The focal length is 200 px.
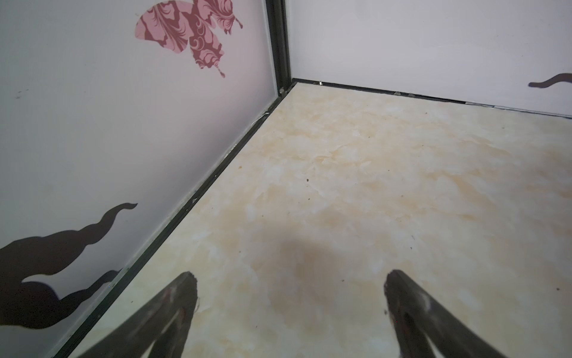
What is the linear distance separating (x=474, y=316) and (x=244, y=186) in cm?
26.7

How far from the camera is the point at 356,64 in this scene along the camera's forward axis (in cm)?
43.0

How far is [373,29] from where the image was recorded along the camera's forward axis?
1.251 feet

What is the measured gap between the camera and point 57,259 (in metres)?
0.213

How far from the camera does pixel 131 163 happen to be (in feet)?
0.833

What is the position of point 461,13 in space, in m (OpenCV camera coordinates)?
(0.276, -0.236, 0.320)

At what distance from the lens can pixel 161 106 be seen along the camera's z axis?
269 mm

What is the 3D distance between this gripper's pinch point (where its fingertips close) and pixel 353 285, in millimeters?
129

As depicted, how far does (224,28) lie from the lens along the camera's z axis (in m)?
0.326

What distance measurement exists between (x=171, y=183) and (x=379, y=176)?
31.1cm

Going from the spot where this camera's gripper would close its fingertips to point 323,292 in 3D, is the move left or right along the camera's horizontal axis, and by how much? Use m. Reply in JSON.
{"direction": "right", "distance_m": 0.034}

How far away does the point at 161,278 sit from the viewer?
21.4 centimetres

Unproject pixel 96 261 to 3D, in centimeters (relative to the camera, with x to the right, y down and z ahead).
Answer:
(-23.8, 10.5, 24.6)

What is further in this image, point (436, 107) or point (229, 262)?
point (436, 107)

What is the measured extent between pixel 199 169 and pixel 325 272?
0.267 metres

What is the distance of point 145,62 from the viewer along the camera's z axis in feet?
0.782

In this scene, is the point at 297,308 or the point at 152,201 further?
the point at 152,201

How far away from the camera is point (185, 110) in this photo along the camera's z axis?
30.3 centimetres

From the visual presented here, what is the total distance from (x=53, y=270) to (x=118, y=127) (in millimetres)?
156

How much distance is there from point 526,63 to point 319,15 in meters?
0.360

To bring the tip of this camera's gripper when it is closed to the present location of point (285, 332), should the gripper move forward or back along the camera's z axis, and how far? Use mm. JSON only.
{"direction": "forward", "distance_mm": 81}

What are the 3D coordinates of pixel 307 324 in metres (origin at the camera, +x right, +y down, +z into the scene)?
(0.016, 0.128, 0.178)

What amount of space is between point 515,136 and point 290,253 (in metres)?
0.374

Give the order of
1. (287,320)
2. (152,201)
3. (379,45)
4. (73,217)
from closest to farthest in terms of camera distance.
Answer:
(287,320) → (73,217) → (152,201) → (379,45)

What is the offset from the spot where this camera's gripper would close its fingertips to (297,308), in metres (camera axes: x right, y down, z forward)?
(0.009, 0.069, 0.092)

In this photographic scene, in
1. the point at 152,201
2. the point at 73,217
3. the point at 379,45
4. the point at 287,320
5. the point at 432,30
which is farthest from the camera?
the point at 379,45
